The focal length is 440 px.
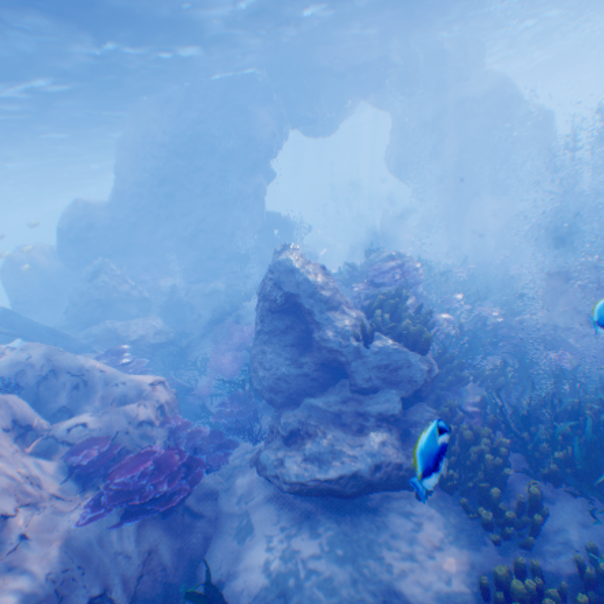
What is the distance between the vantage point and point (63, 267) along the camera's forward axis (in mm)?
27170

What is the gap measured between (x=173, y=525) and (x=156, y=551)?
2.00 ft

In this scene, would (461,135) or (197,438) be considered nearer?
(197,438)

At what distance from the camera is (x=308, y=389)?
9.78 m

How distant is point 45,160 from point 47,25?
851 inches

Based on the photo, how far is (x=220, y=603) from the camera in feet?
18.9

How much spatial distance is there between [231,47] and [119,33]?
5.63 meters

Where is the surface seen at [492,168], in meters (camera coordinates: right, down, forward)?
(11.78, -8.12, 29.01)

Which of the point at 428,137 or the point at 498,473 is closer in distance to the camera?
the point at 498,473

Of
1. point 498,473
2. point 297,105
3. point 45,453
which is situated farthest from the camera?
point 297,105

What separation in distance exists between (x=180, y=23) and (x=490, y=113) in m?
19.2

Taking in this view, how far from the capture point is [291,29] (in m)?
20.3

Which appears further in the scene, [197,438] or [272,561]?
[197,438]

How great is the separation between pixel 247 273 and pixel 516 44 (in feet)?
88.8

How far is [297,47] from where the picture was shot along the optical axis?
22.9m

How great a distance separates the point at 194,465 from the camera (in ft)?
24.8

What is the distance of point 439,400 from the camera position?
925cm

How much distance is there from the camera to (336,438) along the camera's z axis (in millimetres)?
7677

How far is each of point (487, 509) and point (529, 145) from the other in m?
26.7

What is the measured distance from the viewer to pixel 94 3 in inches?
549

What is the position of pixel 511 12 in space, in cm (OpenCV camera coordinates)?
(1151, -1581, 2672)

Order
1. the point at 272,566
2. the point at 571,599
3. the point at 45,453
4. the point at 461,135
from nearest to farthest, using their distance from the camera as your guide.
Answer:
the point at 571,599 → the point at 272,566 → the point at 45,453 → the point at 461,135

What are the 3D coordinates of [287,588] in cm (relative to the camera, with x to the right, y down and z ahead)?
(-22, 408, 583)
